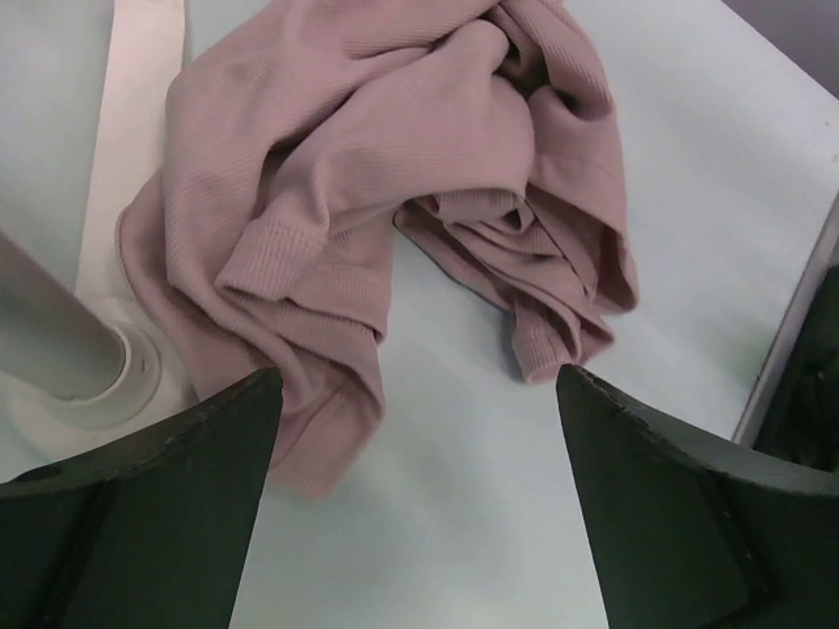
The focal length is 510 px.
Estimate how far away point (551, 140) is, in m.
0.212
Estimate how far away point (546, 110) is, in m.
0.222
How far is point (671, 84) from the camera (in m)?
0.344
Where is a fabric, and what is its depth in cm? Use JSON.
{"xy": [338, 118], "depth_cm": 16.8}
